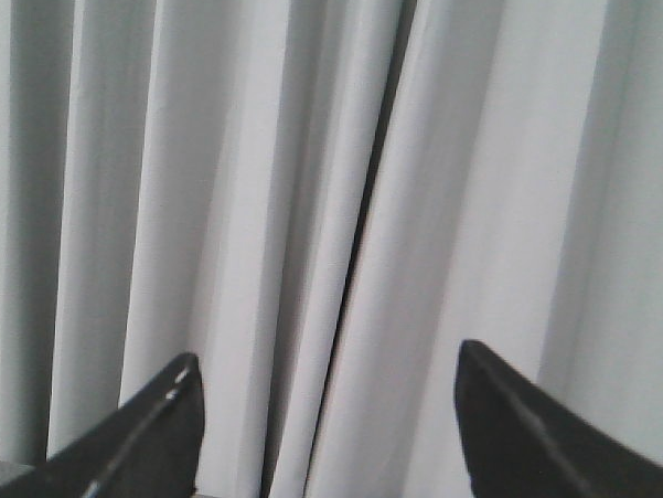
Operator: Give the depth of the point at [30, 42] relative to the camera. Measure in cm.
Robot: approximately 61.9 centimetres
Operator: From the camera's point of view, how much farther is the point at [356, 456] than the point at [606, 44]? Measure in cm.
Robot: approximately 9.2 centimetres
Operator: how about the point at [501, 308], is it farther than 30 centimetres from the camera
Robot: yep
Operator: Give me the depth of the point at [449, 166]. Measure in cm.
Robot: approximately 62.5 centimetres
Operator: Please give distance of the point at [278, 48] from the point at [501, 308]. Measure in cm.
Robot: approximately 38.3 centimetres
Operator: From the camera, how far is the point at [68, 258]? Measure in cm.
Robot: approximately 64.3 centimetres
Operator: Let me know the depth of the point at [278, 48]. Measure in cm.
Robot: approximately 57.7 centimetres
